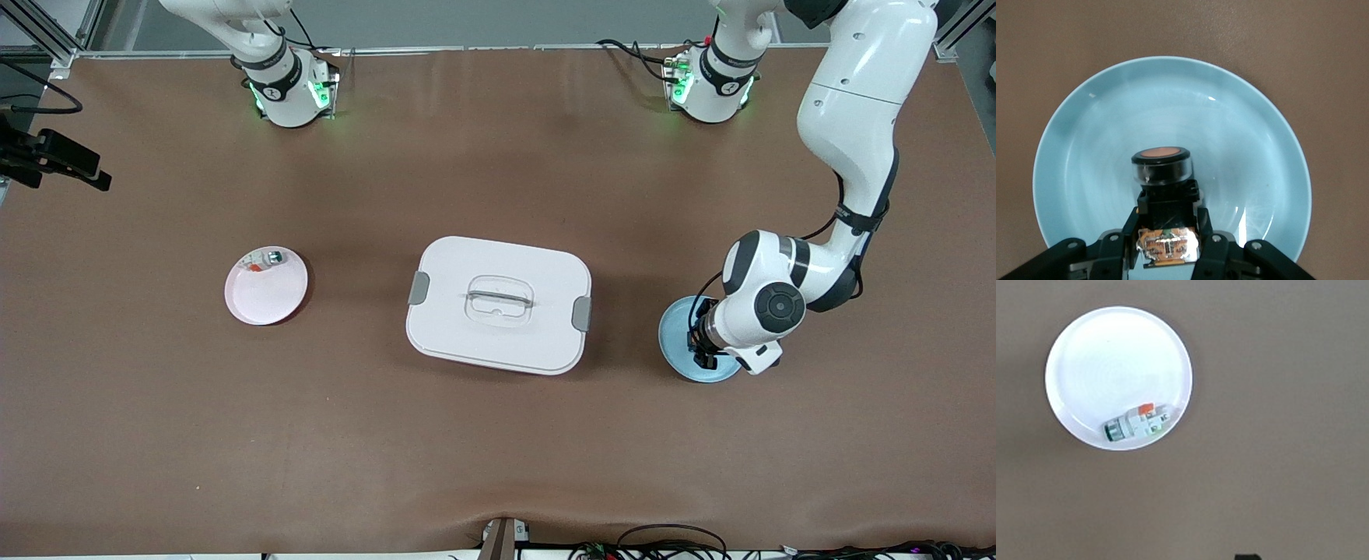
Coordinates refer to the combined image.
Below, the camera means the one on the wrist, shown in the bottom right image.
Roughly how far is the white plate located at (x=1118, y=363) from the surface at (x=1049, y=484) in the actual scene in meters? Use a full sentence.
Measured point to point, the white plate located at (x=1118, y=363) and the surface at (x=1049, y=484) are 0.192 m apart.

Say the depth of the white plate located at (x=1118, y=363). I need it in meters. Use a full sentence.
The white plate located at (x=1118, y=363) has a depth from the camera of 0.630 m.

how far away is the surface at (x=1336, y=292) from the camera in this shot
I need it in meters. Use a full sentence.
In this image, the depth of the surface at (x=1336, y=292) is roughly 0.634 m.

Please report the distance between the lens and the surface at (x=1049, y=484). I need it in meters. Use a full sentence.
The distance between the lens and the surface at (x=1049, y=484) is 0.670 m.

Estimate how far from the lens the surface at (x=1122, y=361) is. I need it in meters. Use a full sentence.
The z-distance from the camera to the surface at (x=1122, y=361) is 0.630 m.

Estimate depth: the surface at (x=1336, y=457). I need it in meters. Use a full sentence.
Relative to the camera, the surface at (x=1336, y=457) sits at a depth of 0.695 m.

Camera distance of the surface at (x=1160, y=468) in meters? Use a full sentence.
In camera coordinates, the surface at (x=1160, y=468) has a depth of 0.678 m.

